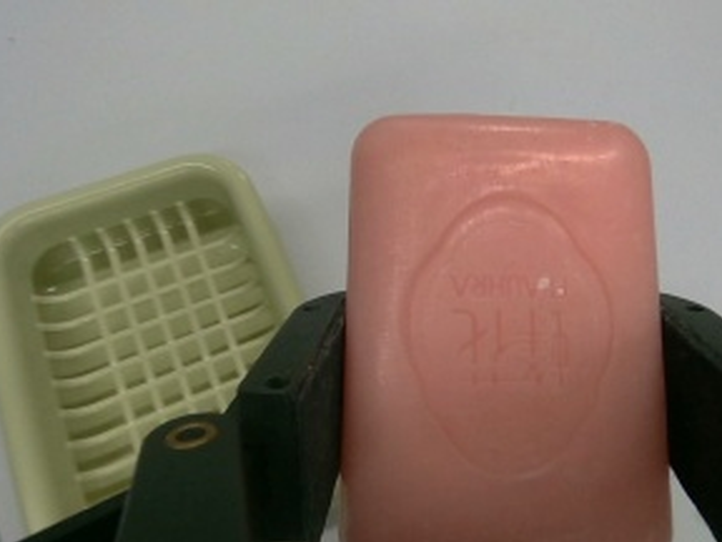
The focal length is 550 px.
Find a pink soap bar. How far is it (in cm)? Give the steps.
Position in the image: (507, 445)
Opposite edges: (347, 348), (660, 348)
Apparent span = 660 - 347 = 313 px
Actual span ≈ 4.9 cm
Depth = focal length * actual span / apparent span = 550 * 4.9 / 313 = 8.6 cm
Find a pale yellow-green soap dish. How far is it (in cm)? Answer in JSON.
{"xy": [139, 289], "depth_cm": 17.6}
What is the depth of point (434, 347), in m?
0.08
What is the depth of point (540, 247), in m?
0.08
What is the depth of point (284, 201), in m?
0.21
